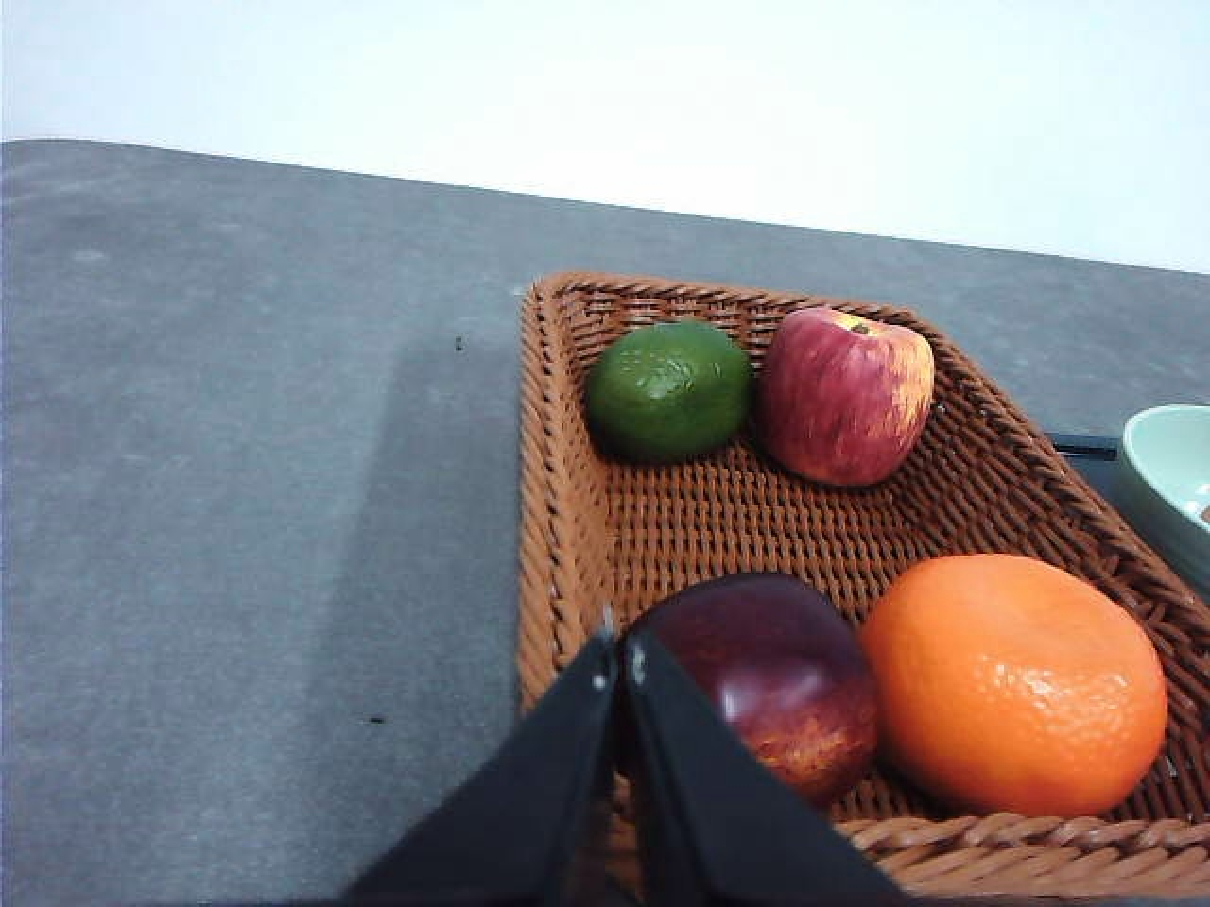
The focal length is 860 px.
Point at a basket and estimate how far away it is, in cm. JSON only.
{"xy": [553, 473], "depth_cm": 25.6}
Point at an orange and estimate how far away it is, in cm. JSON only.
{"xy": [1014, 681], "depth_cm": 20.9}
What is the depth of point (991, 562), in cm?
24.8
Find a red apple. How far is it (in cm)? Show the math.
Pixel: (844, 397)
Endpoints: (761, 378), (926, 422)
Span in the image = sqrt((926 - 761)^2 + (422 - 378)^2) = 171 px
Real span ≈ 6.8 cm
Distance = focal length * real span / span in the image = 860 * 6.8 / 171 = 34.2 cm
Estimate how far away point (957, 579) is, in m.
0.239
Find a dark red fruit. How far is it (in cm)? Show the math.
Pixel: (764, 677)
Endpoints: (702, 584), (871, 763)
Span in the image = sqrt((871 - 702)^2 + (763 - 584)^2) = 246 px
Real span ≈ 5.8 cm
Distance = focal length * real span / span in the image = 860 * 5.8 / 246 = 20.3 cm
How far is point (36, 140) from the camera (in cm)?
63.9
